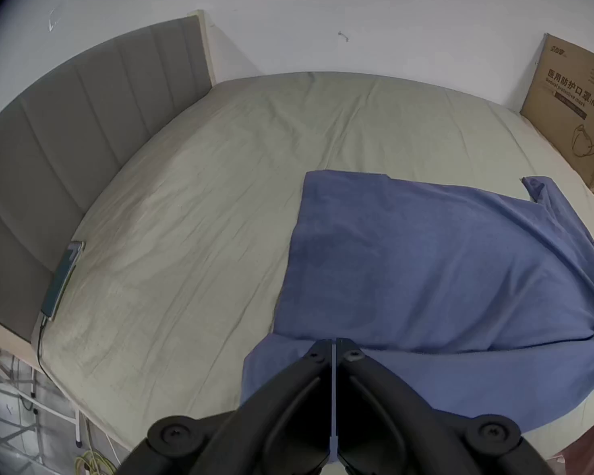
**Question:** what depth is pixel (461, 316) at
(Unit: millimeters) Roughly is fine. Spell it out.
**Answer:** One hundred eighty-eight millimetres

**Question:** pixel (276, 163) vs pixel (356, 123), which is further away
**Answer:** Pixel (356, 123)

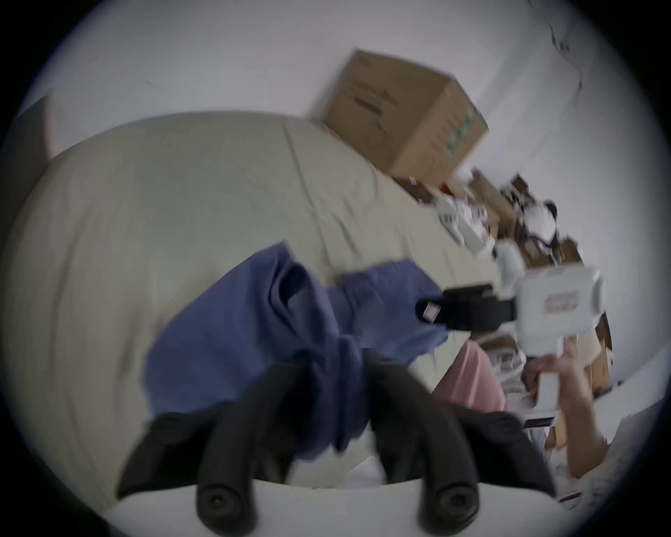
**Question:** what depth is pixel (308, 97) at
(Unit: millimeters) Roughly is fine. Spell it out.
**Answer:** Seven hundred seventy-eight millimetres

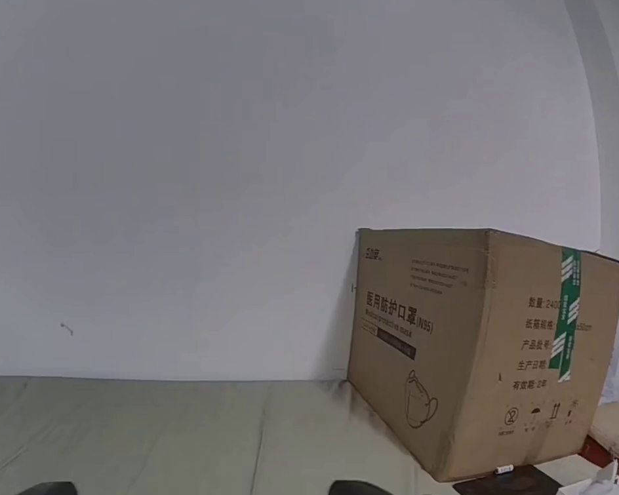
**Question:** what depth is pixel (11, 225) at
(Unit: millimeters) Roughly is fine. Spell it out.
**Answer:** Eight hundred ninety-four millimetres

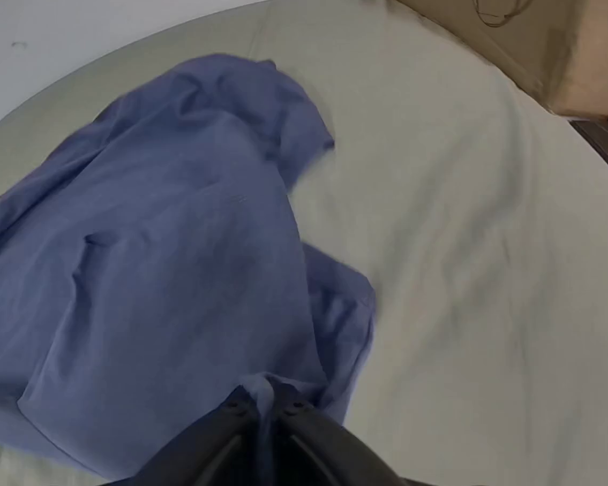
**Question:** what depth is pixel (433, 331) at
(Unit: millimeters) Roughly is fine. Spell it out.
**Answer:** One hundred sixty-three millimetres

